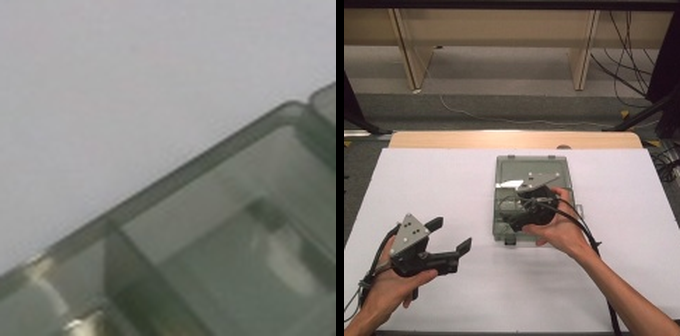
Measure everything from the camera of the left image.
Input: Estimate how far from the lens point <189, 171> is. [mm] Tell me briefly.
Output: Seen from the camera, point <189, 171> lies at a depth of 173 millimeters.
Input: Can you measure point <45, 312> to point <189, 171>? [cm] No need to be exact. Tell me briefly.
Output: Measured point to point, point <45, 312> and point <189, 171> are 5 centimeters apart.
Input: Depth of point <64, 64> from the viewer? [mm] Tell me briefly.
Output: Point <64, 64> has a depth from the camera of 247 millimeters.
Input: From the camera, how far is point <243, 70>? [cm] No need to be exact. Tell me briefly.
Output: Point <243, 70> lies at roughly 25 centimeters from the camera.
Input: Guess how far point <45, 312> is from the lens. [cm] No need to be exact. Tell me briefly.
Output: Point <45, 312> sits 17 centimeters from the camera.
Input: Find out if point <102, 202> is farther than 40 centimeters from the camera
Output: No.
